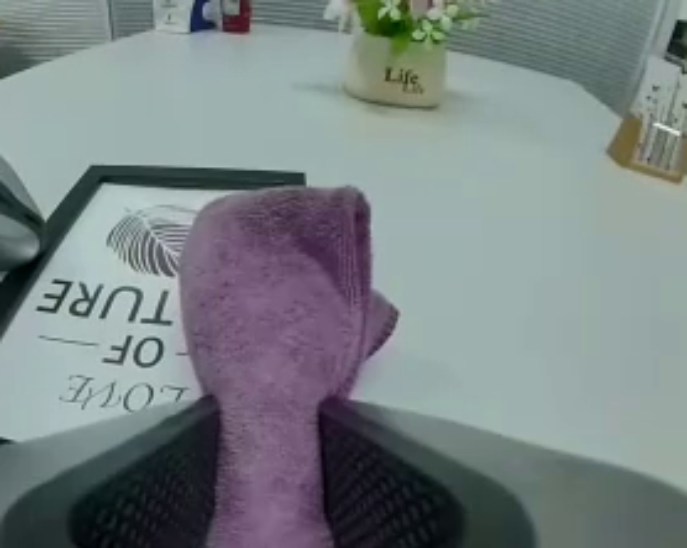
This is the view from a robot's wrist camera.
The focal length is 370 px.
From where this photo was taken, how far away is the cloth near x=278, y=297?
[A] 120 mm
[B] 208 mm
A

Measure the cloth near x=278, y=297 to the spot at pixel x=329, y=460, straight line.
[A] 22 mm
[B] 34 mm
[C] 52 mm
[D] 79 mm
C

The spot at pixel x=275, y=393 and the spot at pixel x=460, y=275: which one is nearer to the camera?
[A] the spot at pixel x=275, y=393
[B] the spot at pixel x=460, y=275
A

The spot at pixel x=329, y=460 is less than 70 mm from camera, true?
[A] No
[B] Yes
A

